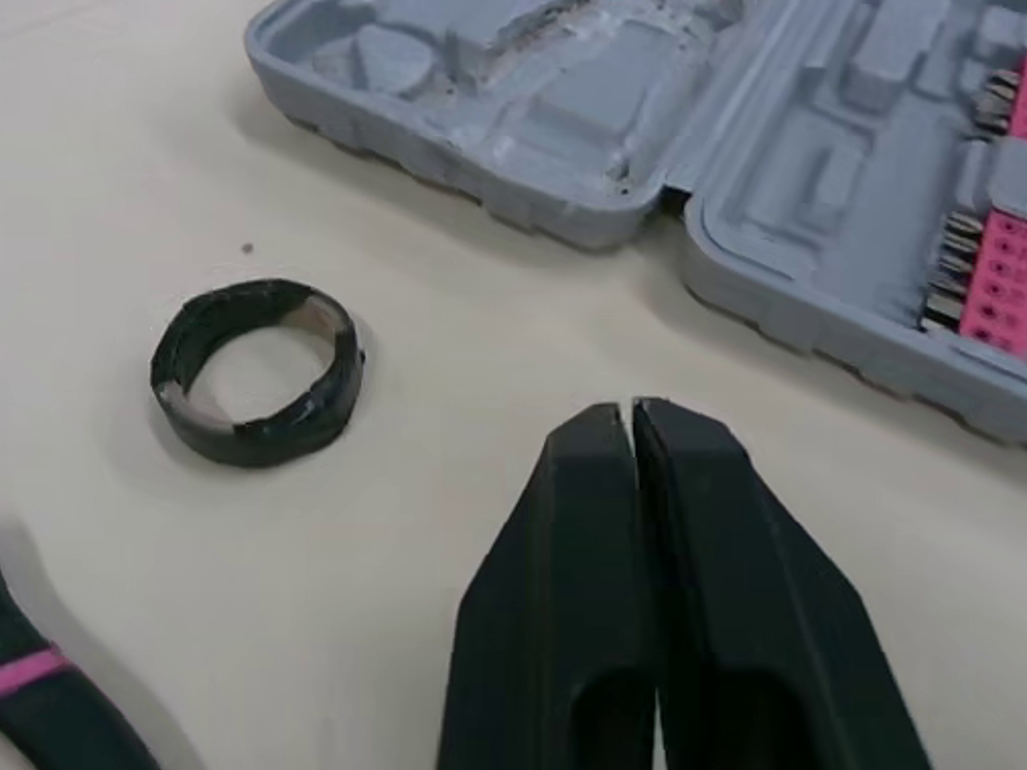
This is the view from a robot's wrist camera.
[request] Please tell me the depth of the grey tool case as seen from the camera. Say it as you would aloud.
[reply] twenty-five centimetres
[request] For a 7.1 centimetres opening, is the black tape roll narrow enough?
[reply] yes
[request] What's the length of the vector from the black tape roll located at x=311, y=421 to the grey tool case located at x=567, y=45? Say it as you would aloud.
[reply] fifteen centimetres
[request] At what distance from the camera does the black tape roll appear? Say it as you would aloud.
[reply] seventeen centimetres
